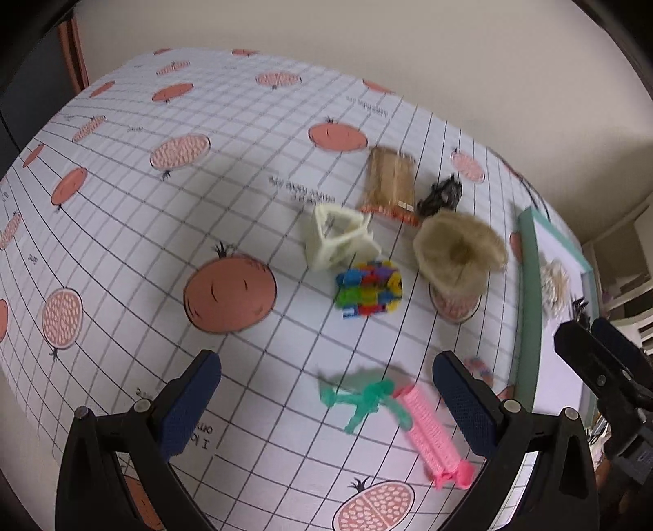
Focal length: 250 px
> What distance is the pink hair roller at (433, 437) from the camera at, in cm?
Maybe 14.2 cm.
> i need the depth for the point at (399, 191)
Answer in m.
Maybe 0.215 m.
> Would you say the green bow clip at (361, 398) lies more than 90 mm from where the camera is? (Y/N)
Y
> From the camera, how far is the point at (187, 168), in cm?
It's about 20.8 cm away.
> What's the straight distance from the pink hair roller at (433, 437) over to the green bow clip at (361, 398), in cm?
It comes to 6.2 cm.
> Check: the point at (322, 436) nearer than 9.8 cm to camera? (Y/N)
N
